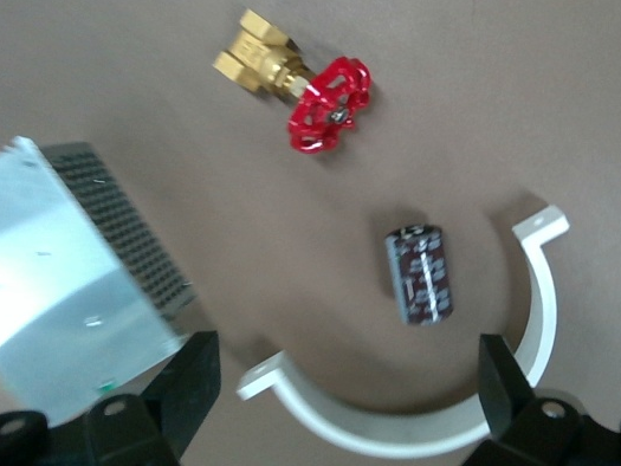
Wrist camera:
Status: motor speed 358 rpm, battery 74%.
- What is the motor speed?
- The motor speed is 358 rpm.
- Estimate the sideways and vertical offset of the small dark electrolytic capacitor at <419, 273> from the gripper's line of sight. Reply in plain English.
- 3.2 cm to the right and 1.1 cm up to line up with the small dark electrolytic capacitor at <419, 273>.
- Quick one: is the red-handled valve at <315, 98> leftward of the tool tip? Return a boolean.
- True
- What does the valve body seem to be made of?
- It seems to be made of brass.
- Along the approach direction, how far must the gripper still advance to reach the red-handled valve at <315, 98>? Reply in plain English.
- 4.3 cm along the approach axis.
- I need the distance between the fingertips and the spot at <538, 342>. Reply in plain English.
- Around 12.3 cm, I'd say.
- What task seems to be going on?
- Possibly picking up hardware parts
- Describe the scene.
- A brass valve with a red handwheel, a dark capacitor and a curved white piece lie on a plain grayish-brown surface. On the left is a shiny metal box with a dark mesh side. Two black gripper fingers reach in from the bottom edge.
